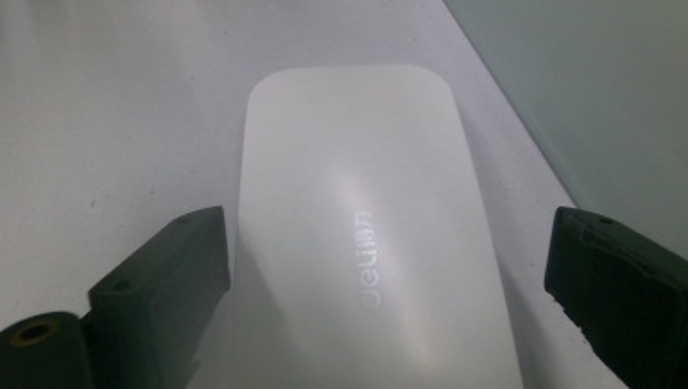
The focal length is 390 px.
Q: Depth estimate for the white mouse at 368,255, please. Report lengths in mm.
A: 84 mm.
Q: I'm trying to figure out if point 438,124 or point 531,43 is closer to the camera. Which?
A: Point 438,124.
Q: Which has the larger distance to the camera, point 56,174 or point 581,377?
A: Point 56,174.
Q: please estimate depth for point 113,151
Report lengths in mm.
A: 135 mm.
